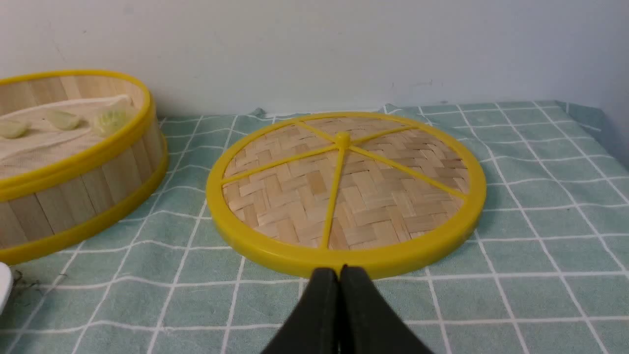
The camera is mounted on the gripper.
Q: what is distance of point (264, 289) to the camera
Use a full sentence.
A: Seen from the camera, point (264, 289) lies at a depth of 32.1 cm.
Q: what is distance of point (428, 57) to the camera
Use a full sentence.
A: Seen from the camera, point (428, 57) lies at a depth of 53.0 cm.
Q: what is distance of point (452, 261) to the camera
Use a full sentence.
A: Seen from the camera, point (452, 261) lies at a depth of 33.5 cm.
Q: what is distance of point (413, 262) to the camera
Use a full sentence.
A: Seen from the camera, point (413, 262) lies at a depth of 32.4 cm.
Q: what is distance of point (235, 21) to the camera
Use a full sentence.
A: Seen from the camera, point (235, 21) lies at a depth of 51.1 cm.
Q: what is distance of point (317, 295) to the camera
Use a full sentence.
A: Seen from the camera, point (317, 295) lies at a depth of 9.7 cm.
